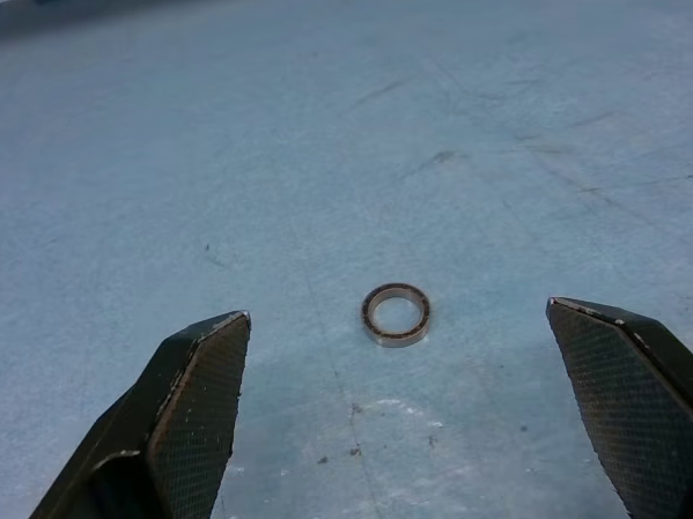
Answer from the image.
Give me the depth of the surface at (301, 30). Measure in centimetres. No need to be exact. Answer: 30 cm
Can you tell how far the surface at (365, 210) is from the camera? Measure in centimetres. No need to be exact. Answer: 19 cm
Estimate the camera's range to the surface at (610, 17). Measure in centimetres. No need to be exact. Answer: 26 cm
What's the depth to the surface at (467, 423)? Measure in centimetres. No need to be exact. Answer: 13 cm
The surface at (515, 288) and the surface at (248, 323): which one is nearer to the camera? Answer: The surface at (248, 323)
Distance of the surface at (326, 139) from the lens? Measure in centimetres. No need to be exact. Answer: 22 cm
